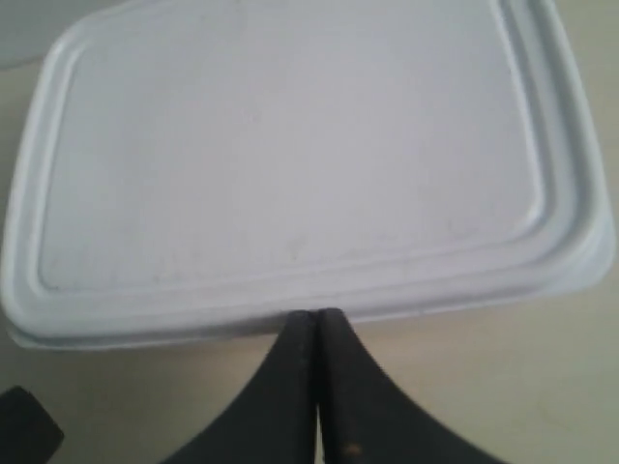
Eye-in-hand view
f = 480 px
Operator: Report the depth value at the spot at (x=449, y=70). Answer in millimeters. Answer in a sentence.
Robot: The camera is separated from the spot at (x=449, y=70) by 158 millimeters.
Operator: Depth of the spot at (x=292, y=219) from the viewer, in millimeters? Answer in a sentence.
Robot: Seen from the camera, the spot at (x=292, y=219) lies at a depth of 144 millimeters.
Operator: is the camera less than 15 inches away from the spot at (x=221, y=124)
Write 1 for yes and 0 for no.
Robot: 1
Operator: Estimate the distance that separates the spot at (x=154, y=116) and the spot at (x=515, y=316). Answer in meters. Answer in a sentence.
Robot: Taking depth into account, the spot at (x=154, y=116) and the spot at (x=515, y=316) are 0.154 meters apart.
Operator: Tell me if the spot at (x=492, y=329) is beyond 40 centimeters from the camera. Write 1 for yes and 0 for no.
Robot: 0
